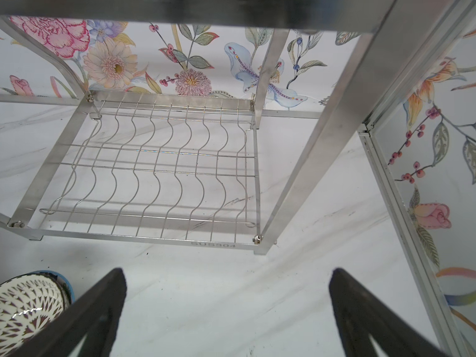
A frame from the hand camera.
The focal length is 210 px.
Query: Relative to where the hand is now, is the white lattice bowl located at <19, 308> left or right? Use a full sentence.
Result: The lateral correction needed for the white lattice bowl located at <19, 308> is to the left.
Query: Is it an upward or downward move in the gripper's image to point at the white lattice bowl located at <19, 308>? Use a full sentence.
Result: Pointing the TCP at the white lattice bowl located at <19, 308> means moving it in the image down.
